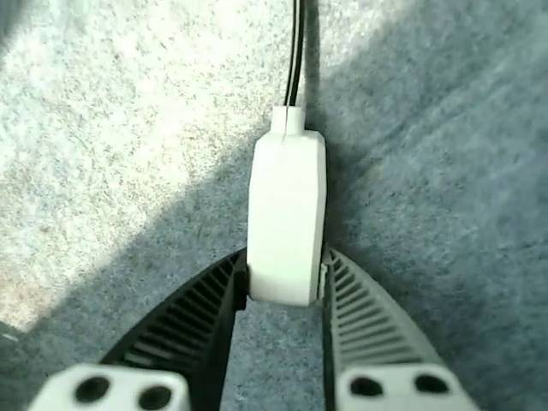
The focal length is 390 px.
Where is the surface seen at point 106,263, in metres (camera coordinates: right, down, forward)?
(-0.075, 0.026, 0.174)

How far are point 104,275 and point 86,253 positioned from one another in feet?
0.04

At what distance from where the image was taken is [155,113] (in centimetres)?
14.0

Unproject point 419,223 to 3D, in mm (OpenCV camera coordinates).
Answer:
(47, 6, 125)

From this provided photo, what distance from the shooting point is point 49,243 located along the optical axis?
17.9cm

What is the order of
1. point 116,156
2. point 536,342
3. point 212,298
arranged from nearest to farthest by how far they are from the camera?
point 212,298, point 536,342, point 116,156

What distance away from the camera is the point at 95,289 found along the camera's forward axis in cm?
18.2

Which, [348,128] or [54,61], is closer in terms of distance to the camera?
[348,128]

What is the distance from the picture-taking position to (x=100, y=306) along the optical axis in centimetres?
18.5

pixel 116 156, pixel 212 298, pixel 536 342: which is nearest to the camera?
pixel 212 298

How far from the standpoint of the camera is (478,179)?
11.5 cm

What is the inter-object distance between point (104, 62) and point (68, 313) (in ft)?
0.41

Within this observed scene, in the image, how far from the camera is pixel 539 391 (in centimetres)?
13.5

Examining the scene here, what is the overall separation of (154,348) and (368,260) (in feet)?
0.26

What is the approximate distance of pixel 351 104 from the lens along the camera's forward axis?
0.387ft

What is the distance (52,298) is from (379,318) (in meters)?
0.17

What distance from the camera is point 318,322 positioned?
0.503 feet

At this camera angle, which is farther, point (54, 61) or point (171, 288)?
point (171, 288)

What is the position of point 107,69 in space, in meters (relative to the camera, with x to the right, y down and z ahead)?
(-0.060, -0.049, 0.139)

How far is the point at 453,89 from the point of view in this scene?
108mm

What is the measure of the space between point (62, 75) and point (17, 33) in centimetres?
2.3

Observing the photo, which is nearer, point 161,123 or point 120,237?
point 161,123

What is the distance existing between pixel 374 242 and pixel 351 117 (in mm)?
43
